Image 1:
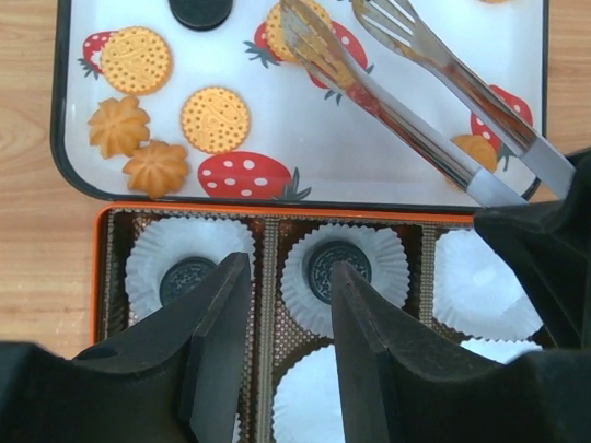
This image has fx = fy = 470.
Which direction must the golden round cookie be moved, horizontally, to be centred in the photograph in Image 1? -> right
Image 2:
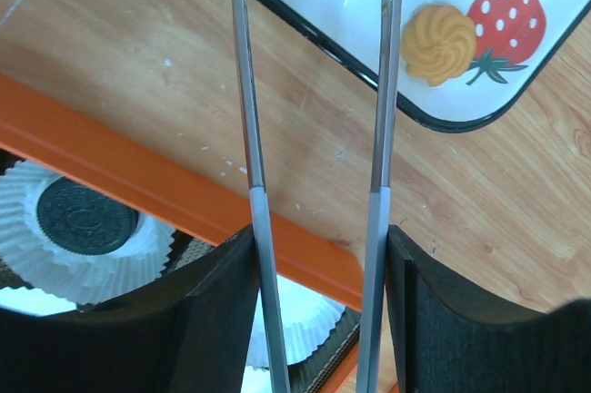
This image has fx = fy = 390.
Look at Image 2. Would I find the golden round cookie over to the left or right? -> right
